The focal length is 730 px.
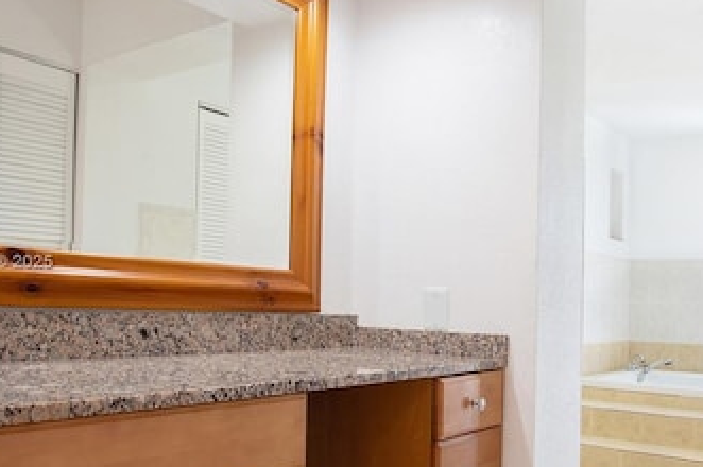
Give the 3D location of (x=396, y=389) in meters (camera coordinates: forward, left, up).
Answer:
(1.86, -0.12, -0.40)

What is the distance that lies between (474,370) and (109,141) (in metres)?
1.05

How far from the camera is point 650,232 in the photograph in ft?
18.2

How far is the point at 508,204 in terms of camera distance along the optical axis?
202 centimetres

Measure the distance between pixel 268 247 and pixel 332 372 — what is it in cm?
66

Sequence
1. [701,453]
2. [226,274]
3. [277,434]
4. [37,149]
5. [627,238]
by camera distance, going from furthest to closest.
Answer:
[627,238] → [701,453] → [226,274] → [37,149] → [277,434]

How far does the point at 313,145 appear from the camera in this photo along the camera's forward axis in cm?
222

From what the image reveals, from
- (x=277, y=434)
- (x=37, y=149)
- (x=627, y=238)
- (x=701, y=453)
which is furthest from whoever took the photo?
(x=627, y=238)

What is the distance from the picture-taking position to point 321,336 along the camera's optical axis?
2.23 meters

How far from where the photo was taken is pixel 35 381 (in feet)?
4.36

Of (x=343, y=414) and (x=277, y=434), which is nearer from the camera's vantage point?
(x=277, y=434)

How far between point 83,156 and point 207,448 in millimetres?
786

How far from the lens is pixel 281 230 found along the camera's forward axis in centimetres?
217

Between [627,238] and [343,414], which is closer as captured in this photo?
[343,414]

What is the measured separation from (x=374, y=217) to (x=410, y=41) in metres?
0.56

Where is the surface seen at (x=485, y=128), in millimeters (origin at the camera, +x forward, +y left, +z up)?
(2090, -392, 305)

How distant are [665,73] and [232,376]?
3.46 m

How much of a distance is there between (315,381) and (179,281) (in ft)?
1.90

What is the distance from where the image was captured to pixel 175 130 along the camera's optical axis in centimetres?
196

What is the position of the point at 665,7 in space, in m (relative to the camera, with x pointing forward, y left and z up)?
(3.09, -1.39, 1.00)

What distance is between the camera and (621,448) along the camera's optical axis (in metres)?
3.89

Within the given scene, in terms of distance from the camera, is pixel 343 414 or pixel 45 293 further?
pixel 343 414

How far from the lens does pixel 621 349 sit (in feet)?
17.7
